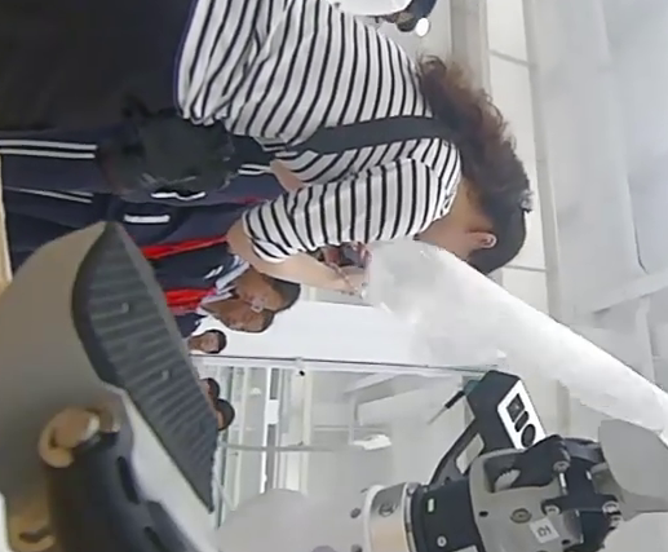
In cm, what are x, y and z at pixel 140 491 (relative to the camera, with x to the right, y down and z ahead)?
(-2.3, 2.6, 8.0)

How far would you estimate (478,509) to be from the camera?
13.47 inches

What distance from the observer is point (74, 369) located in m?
0.09

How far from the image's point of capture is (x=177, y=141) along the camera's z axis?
86.7cm

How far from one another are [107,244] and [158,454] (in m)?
0.04

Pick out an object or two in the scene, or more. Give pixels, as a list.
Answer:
- white strip (514, 334)

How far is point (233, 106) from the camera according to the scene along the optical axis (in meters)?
0.83

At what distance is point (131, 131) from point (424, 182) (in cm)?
40.6

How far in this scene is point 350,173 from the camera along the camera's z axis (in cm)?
88.5

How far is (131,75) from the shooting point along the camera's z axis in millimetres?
781

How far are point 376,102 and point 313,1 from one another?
0.532 feet

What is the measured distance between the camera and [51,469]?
0.270 ft

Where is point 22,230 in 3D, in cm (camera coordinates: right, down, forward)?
(-86.4, -12.9, 187.6)

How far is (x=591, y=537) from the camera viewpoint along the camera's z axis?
1.097 feet
